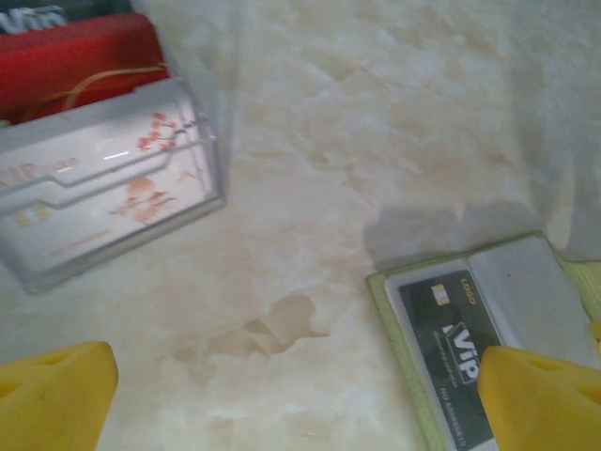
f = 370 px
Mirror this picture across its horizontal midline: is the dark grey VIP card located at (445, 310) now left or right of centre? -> Right.
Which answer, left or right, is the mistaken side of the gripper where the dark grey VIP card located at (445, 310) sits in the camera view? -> Left.
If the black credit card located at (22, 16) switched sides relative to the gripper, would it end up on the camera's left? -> No.
